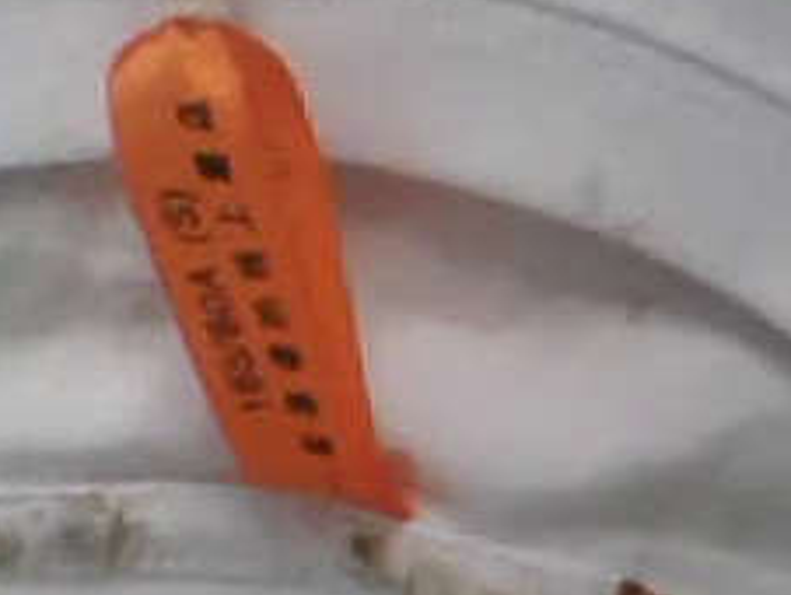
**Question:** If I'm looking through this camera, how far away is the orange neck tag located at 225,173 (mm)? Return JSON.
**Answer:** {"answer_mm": 145}

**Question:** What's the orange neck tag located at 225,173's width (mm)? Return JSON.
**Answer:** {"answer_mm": 15}

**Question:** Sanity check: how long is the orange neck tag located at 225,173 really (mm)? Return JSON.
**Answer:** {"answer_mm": 47}

